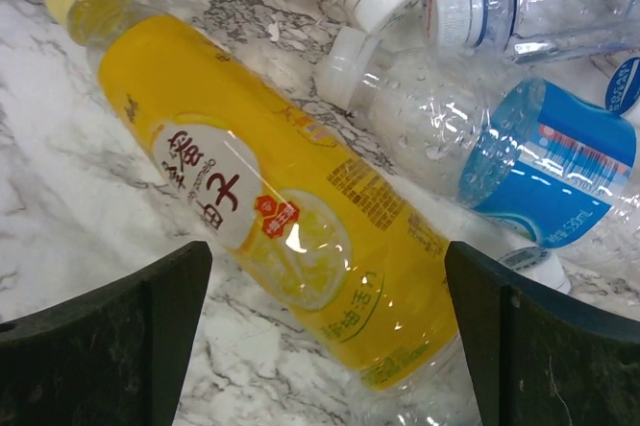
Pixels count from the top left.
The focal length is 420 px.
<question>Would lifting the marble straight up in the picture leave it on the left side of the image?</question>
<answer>yes</answer>
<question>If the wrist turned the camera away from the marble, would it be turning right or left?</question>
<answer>right</answer>
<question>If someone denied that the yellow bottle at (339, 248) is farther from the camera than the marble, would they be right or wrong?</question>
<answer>right</answer>
